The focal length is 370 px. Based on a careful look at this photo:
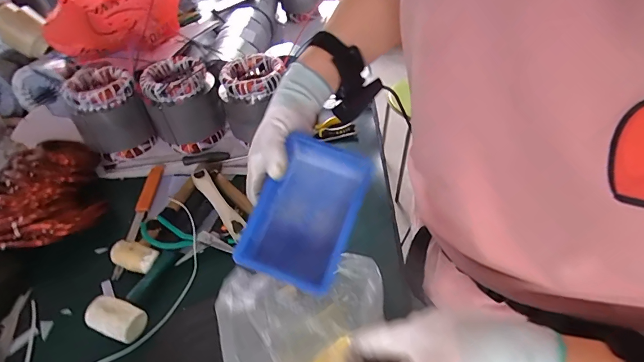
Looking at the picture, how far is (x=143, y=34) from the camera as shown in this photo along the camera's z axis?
0.951 metres

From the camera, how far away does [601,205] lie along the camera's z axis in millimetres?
196

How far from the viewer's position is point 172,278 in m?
0.618

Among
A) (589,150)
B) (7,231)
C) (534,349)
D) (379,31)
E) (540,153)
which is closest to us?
(589,150)

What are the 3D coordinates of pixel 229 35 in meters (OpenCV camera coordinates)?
(-0.267, -0.421, 1.063)

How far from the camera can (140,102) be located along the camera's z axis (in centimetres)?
83.0

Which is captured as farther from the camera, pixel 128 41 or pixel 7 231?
pixel 128 41

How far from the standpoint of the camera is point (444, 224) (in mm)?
369

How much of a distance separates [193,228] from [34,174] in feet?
1.167

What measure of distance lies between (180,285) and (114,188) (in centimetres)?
32.9

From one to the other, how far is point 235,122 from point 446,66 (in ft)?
1.943

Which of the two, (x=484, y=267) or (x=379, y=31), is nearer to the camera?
(x=484, y=267)

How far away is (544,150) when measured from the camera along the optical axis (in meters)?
0.216

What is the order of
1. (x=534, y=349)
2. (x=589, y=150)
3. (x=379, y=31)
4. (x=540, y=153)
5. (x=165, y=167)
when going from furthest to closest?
(x=165, y=167) > (x=379, y=31) > (x=534, y=349) > (x=540, y=153) > (x=589, y=150)

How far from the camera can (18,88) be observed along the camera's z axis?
988 mm

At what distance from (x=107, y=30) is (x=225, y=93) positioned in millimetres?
358

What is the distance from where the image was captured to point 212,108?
0.824 m

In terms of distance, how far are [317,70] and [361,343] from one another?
0.956 ft

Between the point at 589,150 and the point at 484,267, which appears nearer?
the point at 589,150

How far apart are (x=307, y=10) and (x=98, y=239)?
1111mm

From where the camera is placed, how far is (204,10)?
4.206 feet

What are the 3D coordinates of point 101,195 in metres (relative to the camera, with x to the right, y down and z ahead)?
(-0.459, 0.030, 0.766)

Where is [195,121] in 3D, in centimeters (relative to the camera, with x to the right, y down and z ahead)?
(-27.9, -13.2, 81.2)
